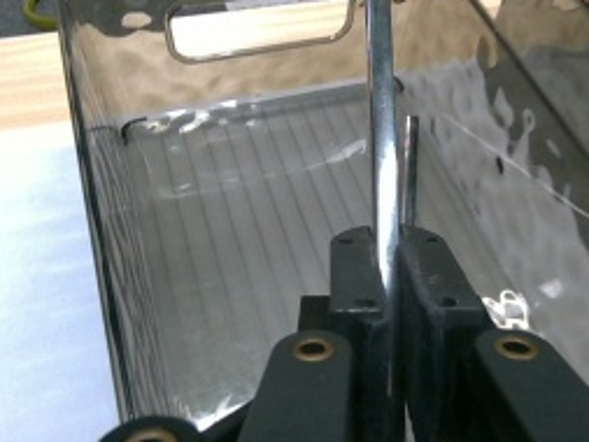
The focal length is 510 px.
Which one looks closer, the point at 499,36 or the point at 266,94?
the point at 499,36

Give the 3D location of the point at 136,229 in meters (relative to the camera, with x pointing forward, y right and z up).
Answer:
(0.219, -0.066, -0.004)

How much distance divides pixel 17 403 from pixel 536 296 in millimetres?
200

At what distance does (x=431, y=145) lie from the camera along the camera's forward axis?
0.824ft

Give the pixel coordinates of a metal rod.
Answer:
(380, 129)

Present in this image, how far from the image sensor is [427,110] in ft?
0.830

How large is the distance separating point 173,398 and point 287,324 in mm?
50

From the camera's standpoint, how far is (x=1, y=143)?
24.7cm

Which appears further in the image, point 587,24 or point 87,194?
point 587,24

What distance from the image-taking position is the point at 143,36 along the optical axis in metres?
0.225

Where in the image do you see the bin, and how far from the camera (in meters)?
(98, 243), 0.136 meters

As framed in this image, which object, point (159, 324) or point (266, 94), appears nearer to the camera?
point (159, 324)

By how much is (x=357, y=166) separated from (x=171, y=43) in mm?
101

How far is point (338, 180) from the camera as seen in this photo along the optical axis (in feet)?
0.788

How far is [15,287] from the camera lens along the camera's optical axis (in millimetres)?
208

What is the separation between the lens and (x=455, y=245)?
223mm

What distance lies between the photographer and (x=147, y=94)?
25.0cm

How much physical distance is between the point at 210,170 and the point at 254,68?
57 mm

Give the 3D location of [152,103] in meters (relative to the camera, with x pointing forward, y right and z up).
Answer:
(0.255, -0.068, 0.057)
